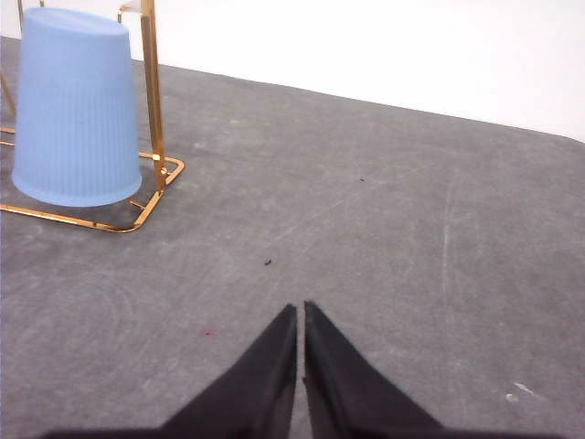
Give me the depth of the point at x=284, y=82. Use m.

0.691 meters.

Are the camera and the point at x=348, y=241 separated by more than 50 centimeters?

No.

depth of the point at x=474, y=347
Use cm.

27.3 centimeters.

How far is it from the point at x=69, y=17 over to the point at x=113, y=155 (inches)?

3.3 inches.

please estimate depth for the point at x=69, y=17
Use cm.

24.6 centimeters.

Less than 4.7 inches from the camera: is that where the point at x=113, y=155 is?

No.

